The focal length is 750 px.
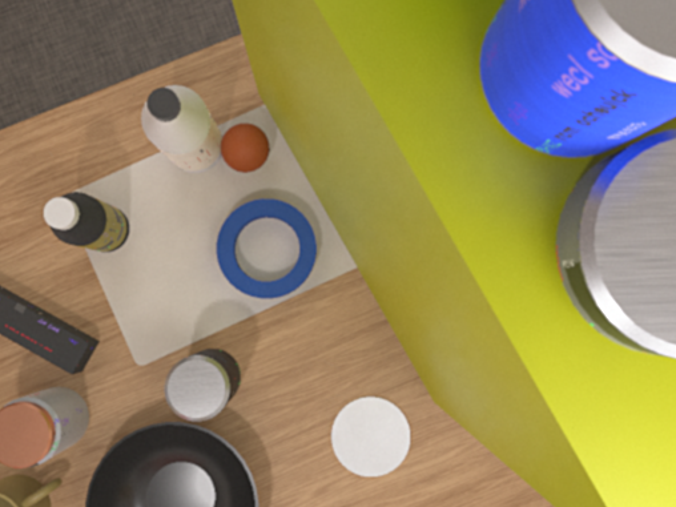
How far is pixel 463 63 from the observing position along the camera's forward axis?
31.1cm

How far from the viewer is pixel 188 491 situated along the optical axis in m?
0.851

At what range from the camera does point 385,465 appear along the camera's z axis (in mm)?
859

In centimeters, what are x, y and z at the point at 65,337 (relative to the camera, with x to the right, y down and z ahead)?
(-30.5, 9.4, 82.3)

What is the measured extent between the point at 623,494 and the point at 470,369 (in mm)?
158

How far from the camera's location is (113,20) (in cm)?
176.2

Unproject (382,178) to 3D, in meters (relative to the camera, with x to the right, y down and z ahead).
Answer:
(0.023, -0.038, 0.386)

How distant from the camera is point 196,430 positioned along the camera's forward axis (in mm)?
817

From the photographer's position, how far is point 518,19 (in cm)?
24.9

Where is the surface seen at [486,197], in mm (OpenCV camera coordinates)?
(60, -23, 307)

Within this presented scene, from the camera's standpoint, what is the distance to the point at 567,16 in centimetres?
21.1

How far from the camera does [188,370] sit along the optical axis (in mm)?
744

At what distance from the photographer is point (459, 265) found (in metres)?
0.320
